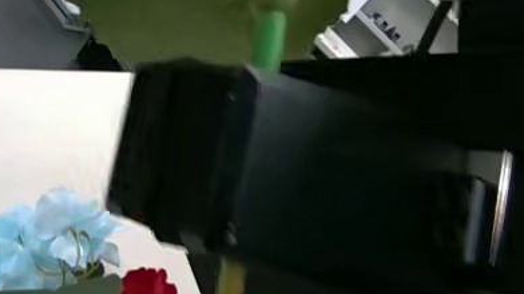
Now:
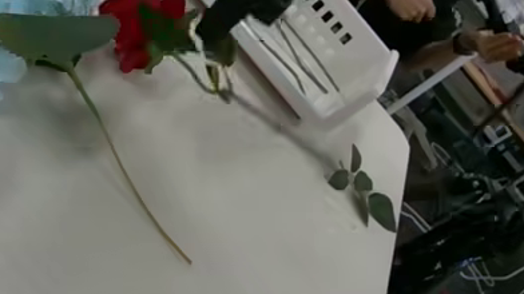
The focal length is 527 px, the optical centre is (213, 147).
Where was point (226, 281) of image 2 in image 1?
out of view
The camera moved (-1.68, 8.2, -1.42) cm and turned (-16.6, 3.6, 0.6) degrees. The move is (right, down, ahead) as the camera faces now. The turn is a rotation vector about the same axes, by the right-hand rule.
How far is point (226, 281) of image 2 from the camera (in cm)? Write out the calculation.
Same point in image 1: out of view, so can't triangulate
Estimated depth ≈ 46.1 cm
